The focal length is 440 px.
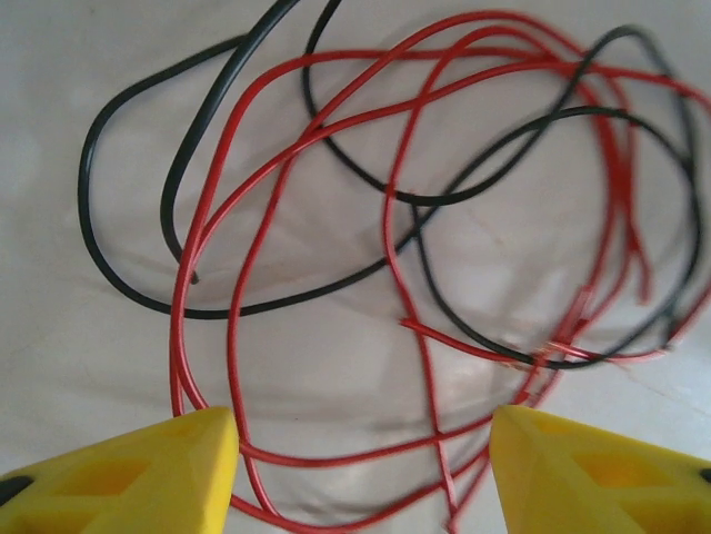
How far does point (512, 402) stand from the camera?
0.174 meters

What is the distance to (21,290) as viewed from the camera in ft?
0.474

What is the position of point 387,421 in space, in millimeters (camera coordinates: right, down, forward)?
(12, 59, 166)

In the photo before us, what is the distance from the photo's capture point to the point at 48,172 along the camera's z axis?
0.144 m

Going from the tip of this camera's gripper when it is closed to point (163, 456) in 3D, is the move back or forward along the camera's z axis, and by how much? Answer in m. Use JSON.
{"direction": "back", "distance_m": 0.023}

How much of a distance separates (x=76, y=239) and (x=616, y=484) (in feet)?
0.535

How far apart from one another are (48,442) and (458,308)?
152 mm

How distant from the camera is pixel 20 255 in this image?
0.472ft

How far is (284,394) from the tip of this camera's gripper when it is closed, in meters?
0.072

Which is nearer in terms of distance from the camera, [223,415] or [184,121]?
[223,415]

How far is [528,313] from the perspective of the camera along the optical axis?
0.174 meters

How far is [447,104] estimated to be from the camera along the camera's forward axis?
0.542 feet

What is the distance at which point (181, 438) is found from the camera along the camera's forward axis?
7.6 cm

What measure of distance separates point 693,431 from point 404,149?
0.573 ft

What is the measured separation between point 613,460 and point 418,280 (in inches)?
3.96

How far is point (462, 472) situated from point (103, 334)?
14.2 cm

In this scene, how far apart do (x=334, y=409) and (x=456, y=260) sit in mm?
72

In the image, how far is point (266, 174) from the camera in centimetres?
15.3

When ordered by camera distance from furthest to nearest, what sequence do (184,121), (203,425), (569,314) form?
(569,314)
(184,121)
(203,425)

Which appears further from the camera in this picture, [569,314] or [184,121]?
[569,314]

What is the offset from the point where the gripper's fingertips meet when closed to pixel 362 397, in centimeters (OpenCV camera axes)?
(0.1, 1.4, 7.1)

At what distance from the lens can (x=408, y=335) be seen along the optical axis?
16.6 cm

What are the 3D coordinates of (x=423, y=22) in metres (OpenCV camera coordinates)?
(0.025, -0.091, 0.163)

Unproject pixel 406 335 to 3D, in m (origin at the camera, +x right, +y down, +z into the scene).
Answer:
(0.019, 0.026, 0.166)

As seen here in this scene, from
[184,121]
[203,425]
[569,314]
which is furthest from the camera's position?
[569,314]

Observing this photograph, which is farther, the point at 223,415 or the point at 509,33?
the point at 509,33

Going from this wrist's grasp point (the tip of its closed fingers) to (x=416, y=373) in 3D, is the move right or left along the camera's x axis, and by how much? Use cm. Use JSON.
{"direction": "right", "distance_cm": 2.1}
